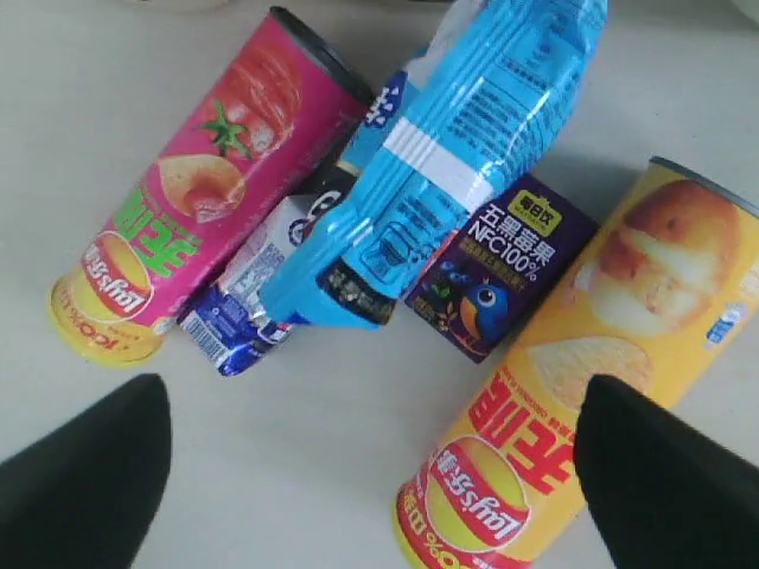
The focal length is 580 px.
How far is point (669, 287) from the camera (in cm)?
22.4
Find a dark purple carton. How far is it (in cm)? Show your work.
Location: (515, 248)
Edge pixels: (442, 333), (557, 196)
Size in the image = √((557 - 442)² + (333 - 196)²) = 179 px
Real size ≈ 8.7 cm
Depth = focal length · real size / size in the image = 580 · 8.7 / 179 = 28.2 cm
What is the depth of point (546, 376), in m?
0.252
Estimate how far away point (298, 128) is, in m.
0.280
